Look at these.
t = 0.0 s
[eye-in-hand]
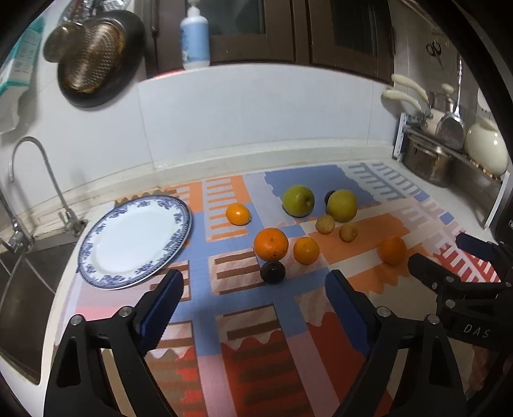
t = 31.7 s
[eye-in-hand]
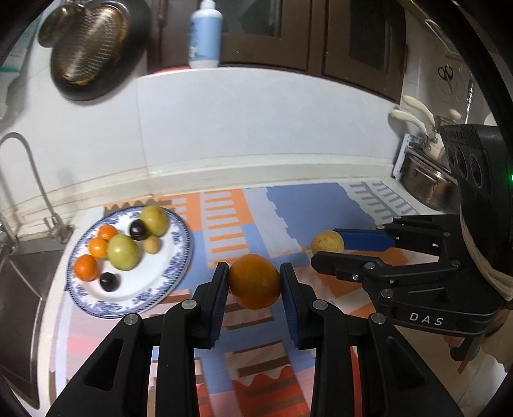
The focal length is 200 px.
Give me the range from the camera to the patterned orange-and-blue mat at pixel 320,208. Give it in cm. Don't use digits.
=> Thirty-seven centimetres.
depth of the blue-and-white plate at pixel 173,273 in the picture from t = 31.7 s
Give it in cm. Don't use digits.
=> Twenty-two centimetres.
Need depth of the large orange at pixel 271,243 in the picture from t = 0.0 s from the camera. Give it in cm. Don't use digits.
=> Twenty-two centimetres.
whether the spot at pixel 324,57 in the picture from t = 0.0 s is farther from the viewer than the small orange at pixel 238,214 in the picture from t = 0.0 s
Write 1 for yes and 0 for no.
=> 1
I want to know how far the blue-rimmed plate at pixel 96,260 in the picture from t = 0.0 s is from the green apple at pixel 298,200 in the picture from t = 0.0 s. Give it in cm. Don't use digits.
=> Thirty-three centimetres.
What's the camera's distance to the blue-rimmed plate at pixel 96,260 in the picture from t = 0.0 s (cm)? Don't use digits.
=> Twenty-three centimetres.
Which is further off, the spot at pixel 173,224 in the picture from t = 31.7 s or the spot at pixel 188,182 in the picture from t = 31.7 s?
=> The spot at pixel 188,182 in the picture from t = 31.7 s.
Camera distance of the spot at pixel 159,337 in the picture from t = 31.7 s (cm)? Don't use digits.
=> Six centimetres.
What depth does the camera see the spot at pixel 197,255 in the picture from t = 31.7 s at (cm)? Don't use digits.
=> Twenty-six centimetres.
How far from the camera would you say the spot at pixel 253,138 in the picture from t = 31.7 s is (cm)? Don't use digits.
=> Thirty-eight centimetres.
